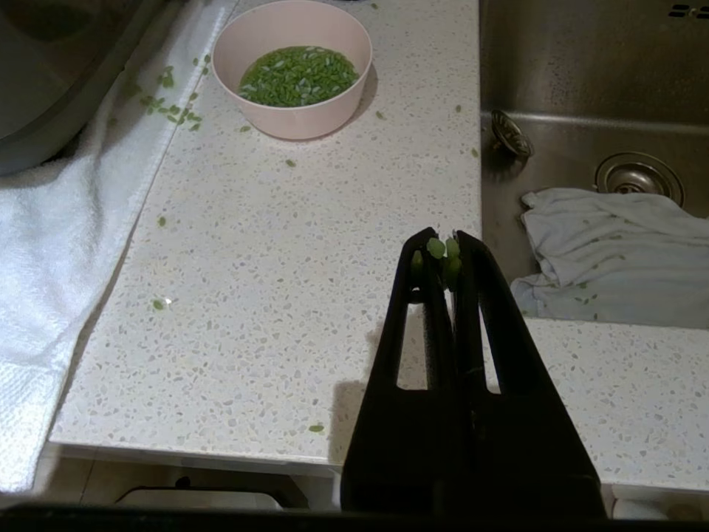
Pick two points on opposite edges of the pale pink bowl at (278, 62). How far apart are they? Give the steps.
Actual span ≈ 12.3 cm
Edge pixels: (215, 43), (362, 89)
Span in the image = √((362 − 215)² + (89 − 43)²) = 154 px
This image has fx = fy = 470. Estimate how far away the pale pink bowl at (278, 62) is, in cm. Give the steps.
Distance from the camera = focal length × actual span ÷ span in the image = 470 × 12.3 ÷ 154 = 37.5 cm
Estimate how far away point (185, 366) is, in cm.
31.1
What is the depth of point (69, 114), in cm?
33.8
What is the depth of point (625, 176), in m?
0.643
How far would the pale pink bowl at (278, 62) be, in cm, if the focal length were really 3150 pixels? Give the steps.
Distance from the camera = focal length × actual span ÷ span in the image = 3150 × 12.3 ÷ 154 = 251.6 cm
